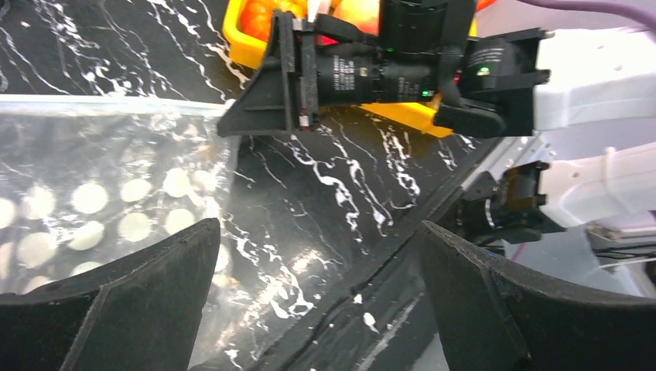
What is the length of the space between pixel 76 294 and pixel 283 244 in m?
0.33

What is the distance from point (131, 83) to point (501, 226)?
47.2cm

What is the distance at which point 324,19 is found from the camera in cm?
26.7

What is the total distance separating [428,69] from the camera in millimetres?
268

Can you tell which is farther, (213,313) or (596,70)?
(213,313)

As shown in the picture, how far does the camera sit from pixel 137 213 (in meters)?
0.33

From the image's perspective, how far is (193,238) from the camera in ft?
0.40

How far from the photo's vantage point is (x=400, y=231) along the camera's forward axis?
46.3 centimetres

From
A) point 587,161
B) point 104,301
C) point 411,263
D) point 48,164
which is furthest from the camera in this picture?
point 411,263

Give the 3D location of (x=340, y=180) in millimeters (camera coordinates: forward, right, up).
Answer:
(442, 25, 11)

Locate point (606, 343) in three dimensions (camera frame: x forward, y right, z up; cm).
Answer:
(5.3, 4.5, -2.5)

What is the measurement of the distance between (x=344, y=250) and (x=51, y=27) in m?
0.40

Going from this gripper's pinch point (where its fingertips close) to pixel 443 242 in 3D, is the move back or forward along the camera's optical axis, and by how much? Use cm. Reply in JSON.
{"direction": "back", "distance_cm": 3.0}

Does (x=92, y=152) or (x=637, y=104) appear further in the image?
(x=92, y=152)

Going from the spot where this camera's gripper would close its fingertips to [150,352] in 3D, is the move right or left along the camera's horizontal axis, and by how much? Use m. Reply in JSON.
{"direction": "left", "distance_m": 0.045}

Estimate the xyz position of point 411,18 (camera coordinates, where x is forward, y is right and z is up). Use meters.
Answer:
(0.229, 0.062, 0.117)

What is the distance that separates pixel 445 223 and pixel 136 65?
447 mm

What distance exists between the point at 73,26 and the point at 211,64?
0.14 m

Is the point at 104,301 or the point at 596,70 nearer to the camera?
the point at 104,301

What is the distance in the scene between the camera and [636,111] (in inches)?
9.17

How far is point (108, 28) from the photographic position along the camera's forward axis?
0.36 metres

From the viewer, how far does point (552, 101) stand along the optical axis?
23.9 cm

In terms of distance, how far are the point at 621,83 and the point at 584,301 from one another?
239 millimetres

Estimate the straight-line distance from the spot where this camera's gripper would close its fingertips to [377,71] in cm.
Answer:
18.1

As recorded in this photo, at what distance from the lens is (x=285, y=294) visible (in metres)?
0.38

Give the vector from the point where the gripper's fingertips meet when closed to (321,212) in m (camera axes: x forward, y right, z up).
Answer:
(0.270, 0.002, -0.012)

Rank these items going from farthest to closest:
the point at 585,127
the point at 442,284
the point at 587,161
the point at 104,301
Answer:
the point at 585,127 → the point at 587,161 → the point at 442,284 → the point at 104,301
